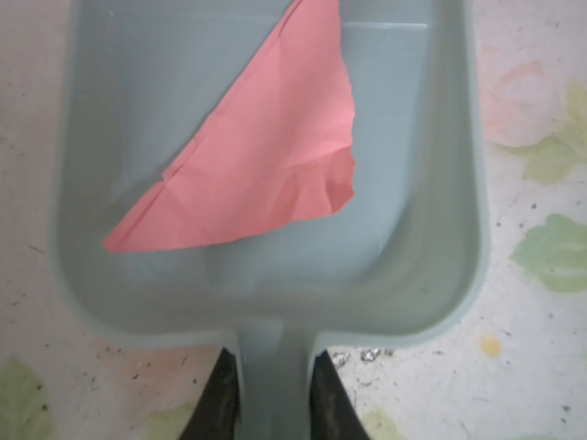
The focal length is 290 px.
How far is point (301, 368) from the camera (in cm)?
7.6
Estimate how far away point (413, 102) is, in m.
0.11
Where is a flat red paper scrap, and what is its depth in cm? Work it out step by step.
Pixel: (264, 151)
Opposite edges: (213, 110), (339, 211)
Apparent size = sqrt((339 - 213)**2 + (211 - 110)**2) = 161 px
True size ~ 5.6 cm
Depth = focal length * true size / apparent size = 290 * 5.6 / 161 = 10.1 cm
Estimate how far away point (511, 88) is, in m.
0.11
